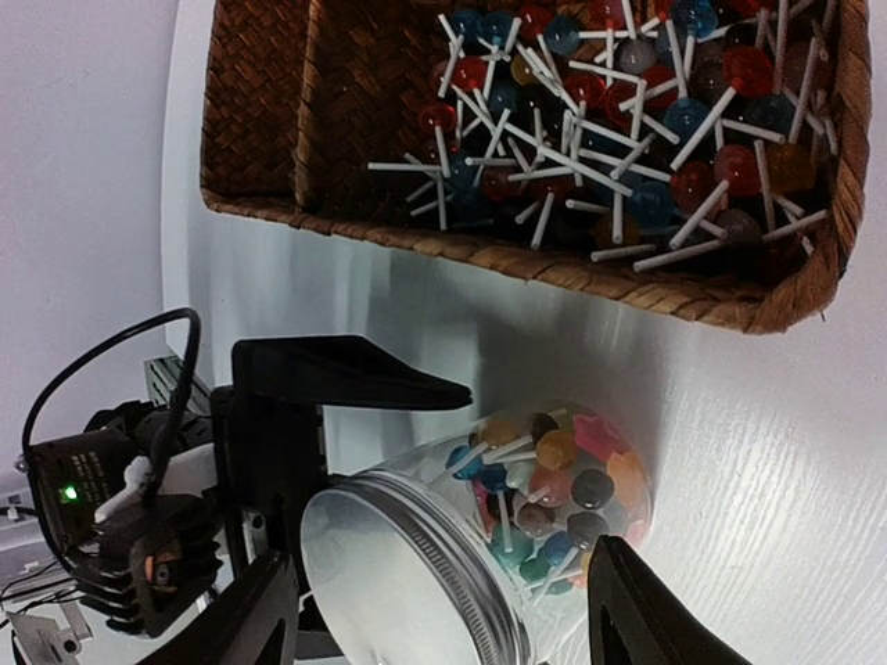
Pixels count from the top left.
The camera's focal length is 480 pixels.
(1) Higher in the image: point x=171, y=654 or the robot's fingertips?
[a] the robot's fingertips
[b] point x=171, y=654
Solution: a
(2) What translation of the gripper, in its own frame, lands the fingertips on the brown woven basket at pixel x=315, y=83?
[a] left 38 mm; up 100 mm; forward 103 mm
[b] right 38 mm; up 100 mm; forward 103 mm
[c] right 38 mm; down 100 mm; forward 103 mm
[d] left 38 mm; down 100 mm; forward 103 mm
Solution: a
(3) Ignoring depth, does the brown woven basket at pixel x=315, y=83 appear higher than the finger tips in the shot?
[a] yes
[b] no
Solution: a
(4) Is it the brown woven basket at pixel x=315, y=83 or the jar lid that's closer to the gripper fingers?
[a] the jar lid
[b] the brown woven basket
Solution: a
